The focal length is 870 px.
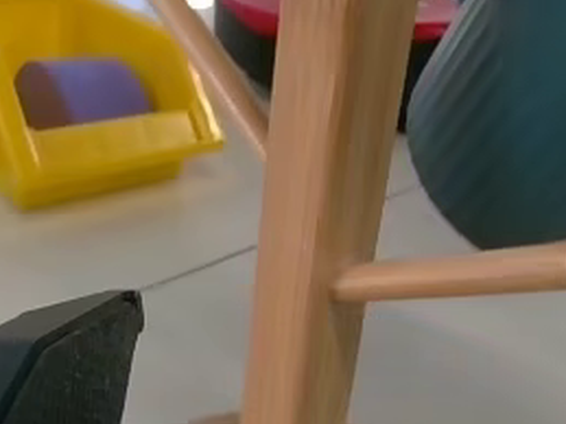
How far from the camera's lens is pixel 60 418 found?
0.079 m

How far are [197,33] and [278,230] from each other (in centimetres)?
5.2

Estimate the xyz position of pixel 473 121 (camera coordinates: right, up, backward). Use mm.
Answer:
(44, 21, -200)

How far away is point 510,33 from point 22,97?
15.62 inches

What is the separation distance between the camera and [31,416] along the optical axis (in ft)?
0.239

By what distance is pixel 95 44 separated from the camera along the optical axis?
568mm

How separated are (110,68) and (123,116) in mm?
39

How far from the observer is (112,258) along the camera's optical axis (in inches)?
16.59

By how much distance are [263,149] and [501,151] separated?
0.179 ft

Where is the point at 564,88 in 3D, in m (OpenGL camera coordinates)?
(0.058, 0.025, -0.174)

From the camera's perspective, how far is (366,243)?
0.201 meters

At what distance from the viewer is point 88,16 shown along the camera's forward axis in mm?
573

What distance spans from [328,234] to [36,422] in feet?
0.413

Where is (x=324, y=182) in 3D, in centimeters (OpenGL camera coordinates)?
(0.9, 0.6, -19.0)

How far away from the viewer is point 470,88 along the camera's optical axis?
0.199m

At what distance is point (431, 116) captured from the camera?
0.219 meters

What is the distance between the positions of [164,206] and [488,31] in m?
0.308

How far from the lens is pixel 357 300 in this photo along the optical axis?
0.642 feet
